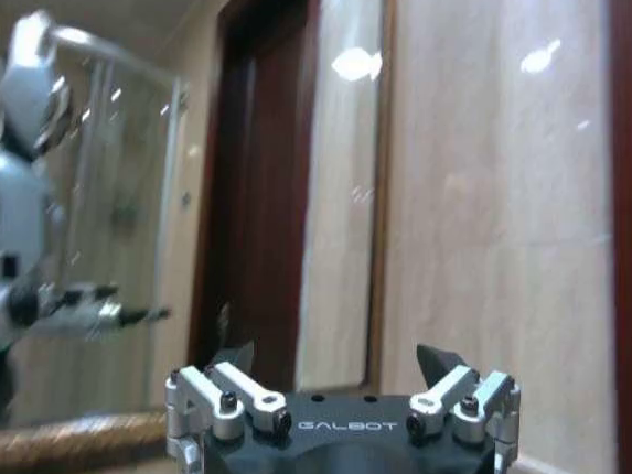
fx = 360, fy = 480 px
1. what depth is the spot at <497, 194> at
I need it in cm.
70.2 centimeters
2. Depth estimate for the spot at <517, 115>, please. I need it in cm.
69.5 centimeters
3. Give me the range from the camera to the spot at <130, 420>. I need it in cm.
47.3 centimeters
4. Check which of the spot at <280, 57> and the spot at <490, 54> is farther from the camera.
The spot at <280, 57>
